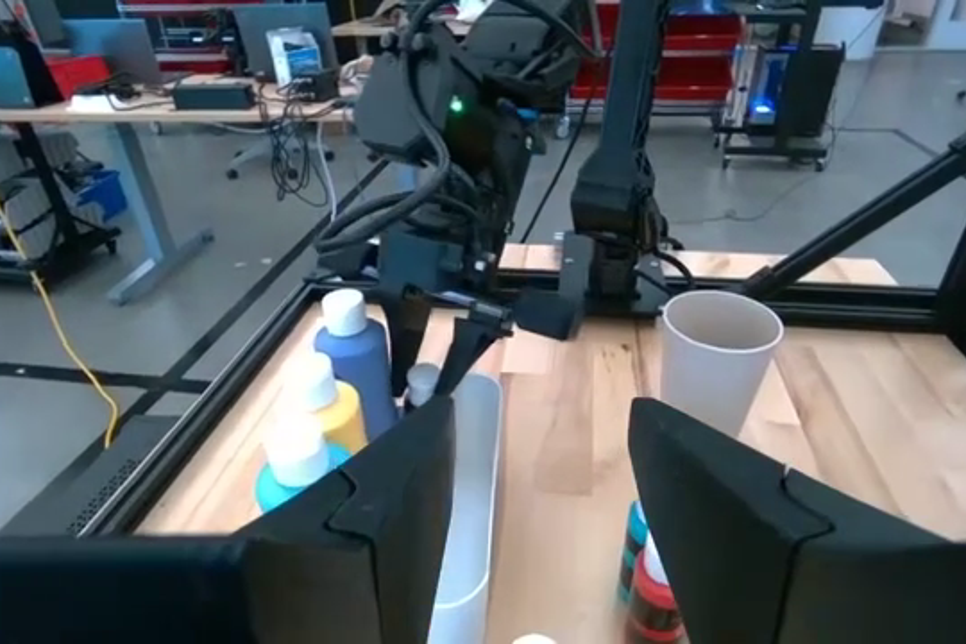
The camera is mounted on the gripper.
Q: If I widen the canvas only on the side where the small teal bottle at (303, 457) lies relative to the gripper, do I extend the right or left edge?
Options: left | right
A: left
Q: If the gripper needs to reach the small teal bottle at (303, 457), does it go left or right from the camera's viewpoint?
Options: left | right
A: left
